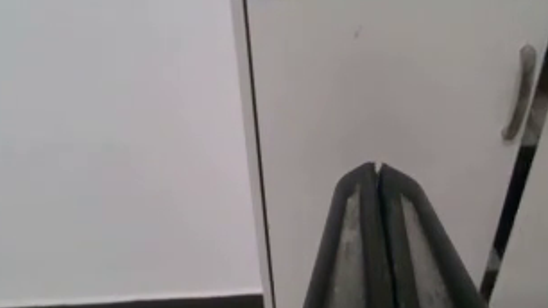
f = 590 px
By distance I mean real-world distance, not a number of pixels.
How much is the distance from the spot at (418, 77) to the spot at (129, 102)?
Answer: 444 millimeters or so.
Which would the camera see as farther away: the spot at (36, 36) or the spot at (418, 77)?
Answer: I'd go with the spot at (36, 36).
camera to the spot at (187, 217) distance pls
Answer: It's 917 millimeters away.
